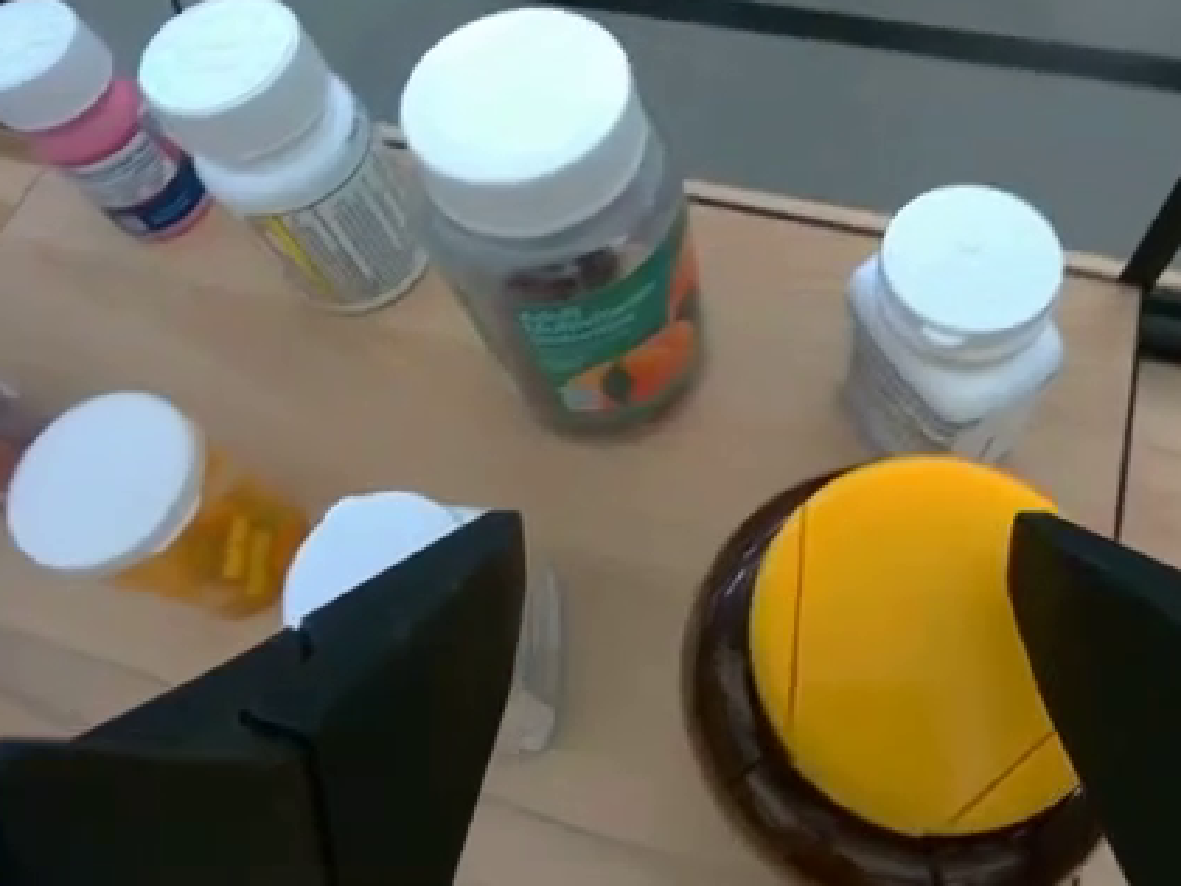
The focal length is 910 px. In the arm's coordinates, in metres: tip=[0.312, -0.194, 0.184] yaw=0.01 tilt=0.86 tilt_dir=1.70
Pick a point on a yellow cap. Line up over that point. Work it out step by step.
Yellow cap: at (896, 682)
Going straight down, the gripper lands at: (782, 568)
Gap right in the picture ≈ 0.013 m
Gap up in the picture ≈ -0.014 m
Picture right, in the arm's axes = (cos(yaw), sin(yaw)) = (cos(0.01), sin(0.01)) = (1.000, 0.010)
Picture up, in the arm's axes = (-sin(yaw), cos(yaw)) = (-0.010, 1.000)
Move = gap right × picture right + gap up × picture up = 0.013 × (1.000, 0.010) + (-0.014) × (-0.010, 1.000) = (0.013, -0.014) m
Target = tip + move = (0.312, -0.194) + (0.013, -0.014) = (0.325, -0.208) m
Length of the move = √(0.013² + (-0.014)²) = 0.019 m
Already lined up (within 0.02 m)? 0.019 < 0.02, so yes
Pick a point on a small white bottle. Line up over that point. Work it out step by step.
Small white bottle: at (245, 93)
Going straight down, the gripper lands at: (782, 568)
Gap right in the picture ≈ -0.133 m
Gap up in the picture ≈ 0.142 m
Picture right, in the arm's axes = (cos(yaw), sin(yaw)) = (cos(0.01), sin(0.01)) = (1.000, 0.010)
Picture up, in the arm's axes = (-sin(yaw), cos(yaw)) = (-0.010, 1.000)
Move = gap right × picture right + gap up × picture up = -0.133 × (1.000, 0.010) + 0.142 × (-0.010, 1.000) = (-0.134, 0.141) m
Target = tip + move = (0.312, -0.194) + (-0.134, 0.141) = (0.178, -0.053) m
Length of the move = √((-0.134)² + 0.141²) = 0.195 m
Already lined up (within 0.02 m)? 0.195 ≥ 0.02, so no
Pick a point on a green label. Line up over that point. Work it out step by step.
Green label: at (615, 340)
Going straight down, the gripper lands at: (782, 568)
Gap right in the picture ≈ -0.041 m
Gap up in the picture ≈ 0.083 m
Picture right, in the arm's axes = (cos(yaw), sin(yaw)) = (cos(0.01), sin(0.01)) = (1.000, 0.010)
Picture up, in the arm's axes = (-sin(yaw), cos(yaw)) = (-0.010, 1.000)
Move = gap right × picture right + gap up × picture up = -0.041 × (1.000, 0.010) + 0.083 × (-0.010, 1.000) = (-0.042, 0.083) m
Target = tip + move = (0.312, -0.194) + (-0.042, 0.083) = (0.270, -0.111) m
Length of the move = √((-0.042)² + 0.083²) = 0.093 m
Already lined up (within 0.02 m)? 0.093 ≥ 0.02, so no
